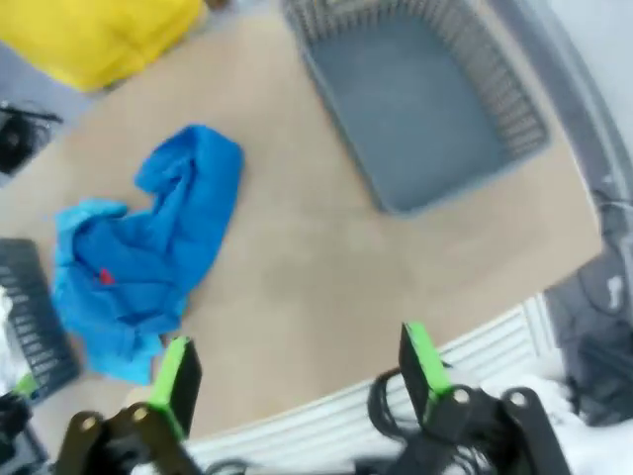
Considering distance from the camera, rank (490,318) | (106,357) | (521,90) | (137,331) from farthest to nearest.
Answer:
(106,357) → (490,318) → (137,331) → (521,90)

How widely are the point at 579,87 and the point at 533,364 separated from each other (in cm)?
140.1

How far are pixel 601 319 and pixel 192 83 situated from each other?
70.82 inches

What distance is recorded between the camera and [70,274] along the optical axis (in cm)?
40.5

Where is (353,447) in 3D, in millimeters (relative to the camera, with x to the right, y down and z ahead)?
(74, 405, 640)

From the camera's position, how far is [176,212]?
45.3 cm

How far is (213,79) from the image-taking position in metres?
0.496

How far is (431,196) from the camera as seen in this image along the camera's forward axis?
18.49 inches

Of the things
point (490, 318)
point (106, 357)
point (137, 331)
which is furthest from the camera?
point (106, 357)

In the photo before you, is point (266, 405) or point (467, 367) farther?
point (467, 367)

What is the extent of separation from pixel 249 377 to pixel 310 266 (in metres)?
0.190

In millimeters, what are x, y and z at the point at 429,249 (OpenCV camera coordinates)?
(155, 6, 476)

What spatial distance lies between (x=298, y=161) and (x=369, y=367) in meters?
0.306

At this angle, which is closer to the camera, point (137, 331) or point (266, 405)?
point (137, 331)

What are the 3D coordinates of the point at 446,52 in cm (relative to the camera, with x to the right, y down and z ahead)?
(19.5, -28.9, 46.3)

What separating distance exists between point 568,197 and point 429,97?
0.264 metres

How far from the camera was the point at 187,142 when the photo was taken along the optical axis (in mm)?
483

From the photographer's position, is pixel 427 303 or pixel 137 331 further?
pixel 427 303

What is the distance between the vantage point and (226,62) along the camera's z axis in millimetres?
494

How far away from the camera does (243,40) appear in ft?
1.611

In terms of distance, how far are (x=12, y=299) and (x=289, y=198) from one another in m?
0.489

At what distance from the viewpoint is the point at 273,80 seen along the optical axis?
489mm

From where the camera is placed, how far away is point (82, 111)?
56.92 inches
